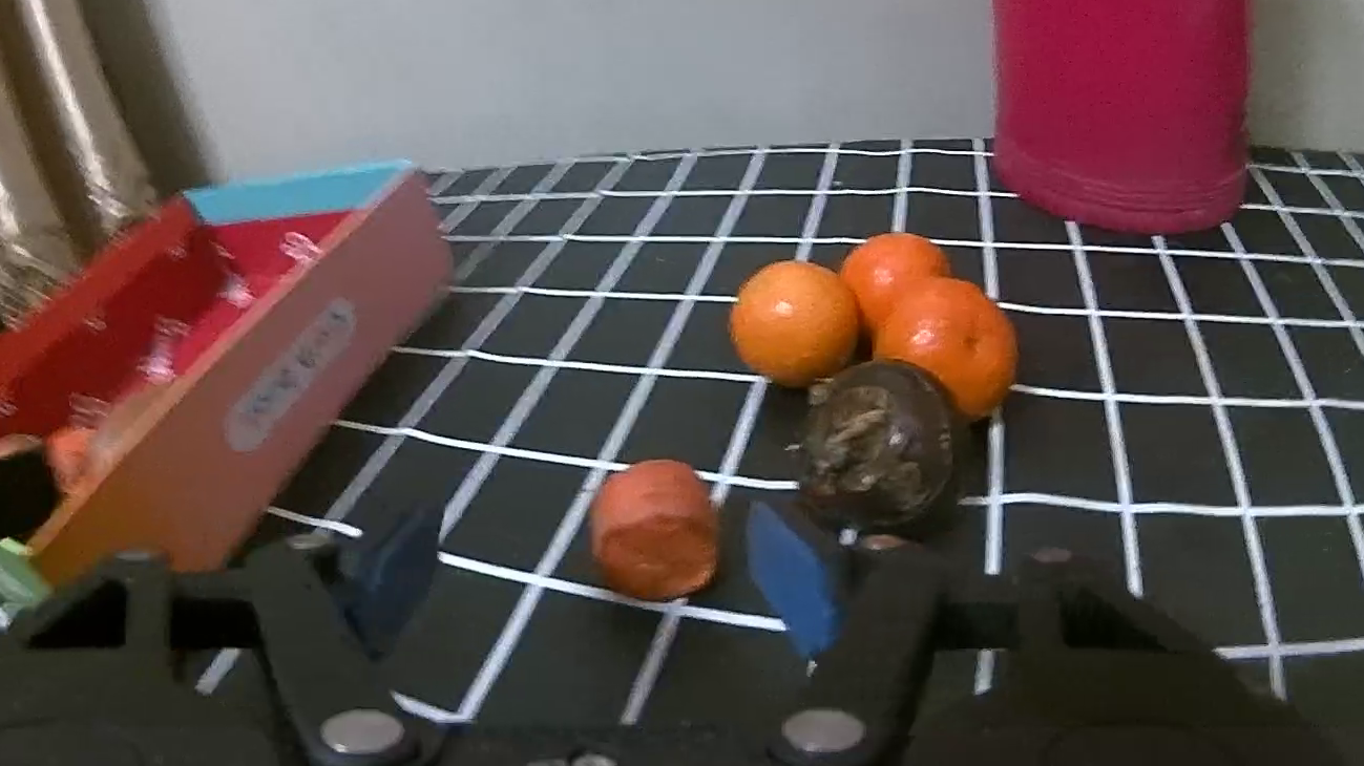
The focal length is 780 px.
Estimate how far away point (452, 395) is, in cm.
28.7
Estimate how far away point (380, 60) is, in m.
0.526
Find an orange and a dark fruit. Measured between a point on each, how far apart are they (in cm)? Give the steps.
Orange: pixel (797, 314), depth ~ 22.9 cm
Dark fruit: pixel (884, 442), depth ~ 17.9 cm
Offset across the image ~ 3.3 cm
Depth offset = 22.9 - 17.9 = 5.0 cm
Total distance = sqrt(offset across the image**2 + depth offset**2) = sqrt(3.3**2 + 5.0**2) = 6.0 cm
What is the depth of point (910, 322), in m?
0.206
